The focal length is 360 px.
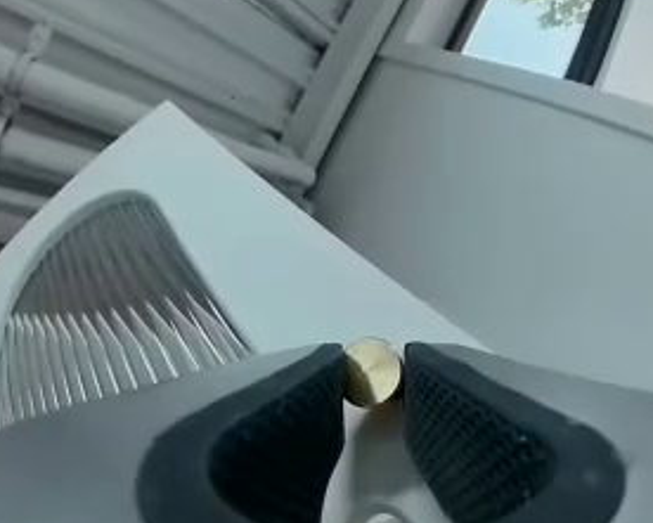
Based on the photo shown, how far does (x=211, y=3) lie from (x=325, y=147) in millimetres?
761

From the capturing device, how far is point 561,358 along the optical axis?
0.902 m

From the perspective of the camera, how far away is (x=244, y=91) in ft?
4.477

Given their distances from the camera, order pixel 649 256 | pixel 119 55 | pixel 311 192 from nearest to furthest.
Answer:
pixel 649 256
pixel 119 55
pixel 311 192

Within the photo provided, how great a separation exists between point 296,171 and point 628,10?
1.566 metres

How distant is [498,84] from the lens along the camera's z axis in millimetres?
1054

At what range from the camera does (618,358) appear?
0.798 metres

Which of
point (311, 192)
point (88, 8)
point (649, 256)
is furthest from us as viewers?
point (311, 192)

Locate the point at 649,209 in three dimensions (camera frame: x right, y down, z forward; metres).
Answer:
(0.881, -0.092, 0.754)

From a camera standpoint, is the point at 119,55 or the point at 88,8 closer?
the point at 88,8

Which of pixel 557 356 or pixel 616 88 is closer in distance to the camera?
pixel 557 356

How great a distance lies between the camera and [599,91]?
832 millimetres

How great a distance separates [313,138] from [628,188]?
119.6 cm

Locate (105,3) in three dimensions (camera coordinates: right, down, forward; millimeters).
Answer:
(-745, -768, 867)

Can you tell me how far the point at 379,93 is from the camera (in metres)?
1.402

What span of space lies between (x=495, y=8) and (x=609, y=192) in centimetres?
119.5

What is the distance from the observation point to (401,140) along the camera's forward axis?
1.317 m

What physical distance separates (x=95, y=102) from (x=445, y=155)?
1.090 meters

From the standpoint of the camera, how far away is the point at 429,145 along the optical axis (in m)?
1.231

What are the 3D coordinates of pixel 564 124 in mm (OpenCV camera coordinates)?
(745, -399, 911)

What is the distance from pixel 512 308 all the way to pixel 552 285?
139 mm

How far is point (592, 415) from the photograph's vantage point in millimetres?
61

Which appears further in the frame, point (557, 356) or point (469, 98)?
point (469, 98)
